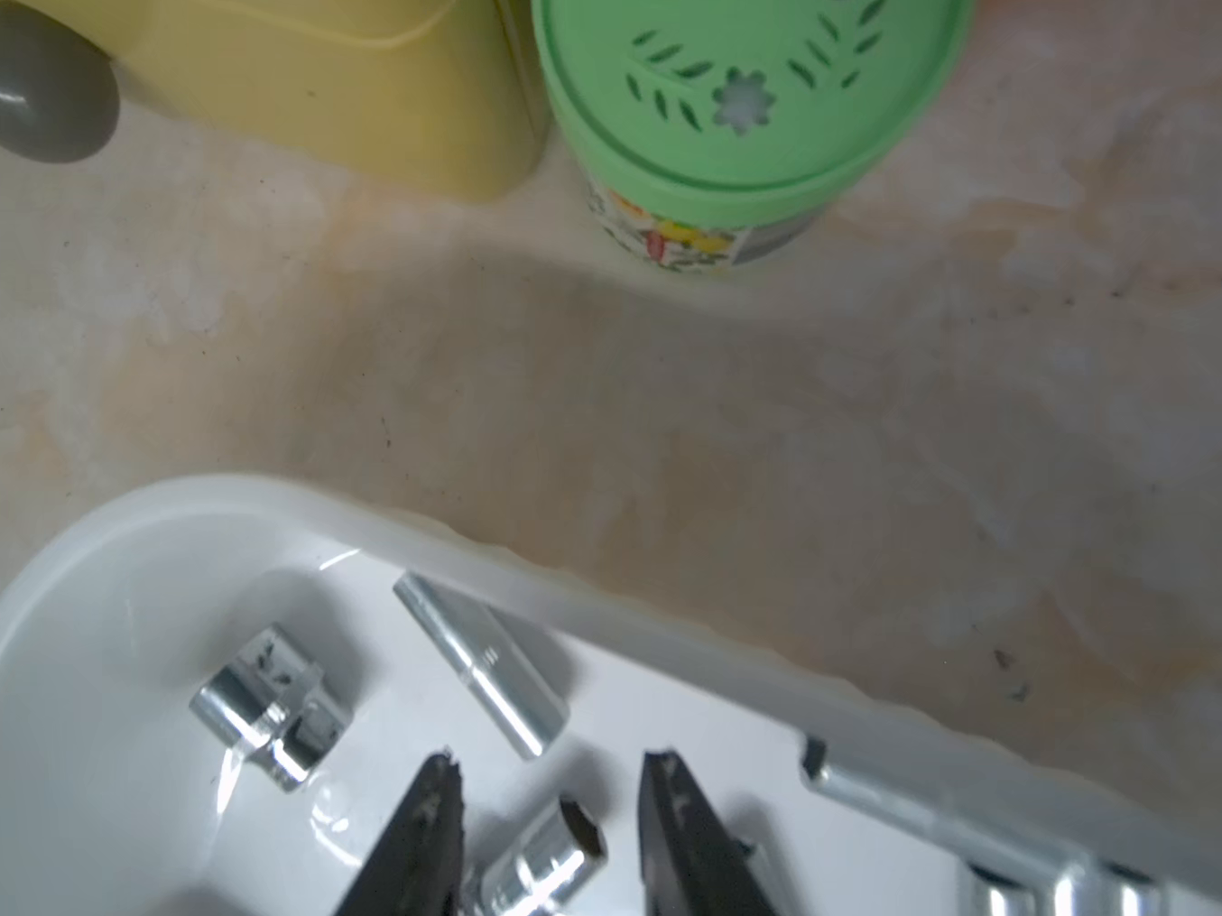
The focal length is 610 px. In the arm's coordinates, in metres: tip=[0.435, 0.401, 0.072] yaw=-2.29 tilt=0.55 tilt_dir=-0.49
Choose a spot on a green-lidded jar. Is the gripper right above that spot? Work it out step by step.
Green-lidded jar: at (744, 42)
Spot straight below the gripper: (559, 694)
Offset right in the image: about 0.032 m
Offset up in the image: about 0.108 m
Image right, in the arm's axes = (cos(yaw), sin(yaw)) = (cos(-2.29), sin(-2.29)) = (-0.659, -0.752)
Image up, in the arm's axes = (-sin(yaw), cos(yaw)) = (0.752, -0.659)
Move = offset right * image right + offset up * image up = 0.032 * (-0.659, -0.752) + 0.108 * (0.752, -0.659) = (0.060, -0.095) m
Goal = tip + move = (0.435, 0.401) + (0.060, -0.095) = (0.495, 0.306) m
Length of the move = sqrt(0.060^2 + (-0.095)^2) = 0.112 m
Lined up (within 0.02 m)? 0.112 >= 0.02, so no
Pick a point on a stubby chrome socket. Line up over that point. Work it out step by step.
Stubby chrome socket: at (268, 708)
Spot straight below the gripper: (559, 694)
Offset right in the image: about -0.066 m
Offset up in the image: about -0.003 m
Image right, in the arm's axes = (cos(yaw), sin(yaw)) = (cos(-2.29), sin(-2.29)) = (-0.659, -0.752)
Image up, in the arm's axes = (-sin(yaw), cos(yaw)) = (0.752, -0.659)
Move = offset right * image right + offset up * image up = -0.066 * (-0.659, -0.752) + (-0.003) * (0.752, -0.659) = (0.041, 0.052) m
Goal = tip + move = (0.435, 0.401) + (0.041, 0.052) = (0.476, 0.453) m
Length of the move = sqrt(0.041^2 + 0.052^2) = 0.066 m
Lined up already (within 0.02 m)? 0.066 >= 0.02, so no
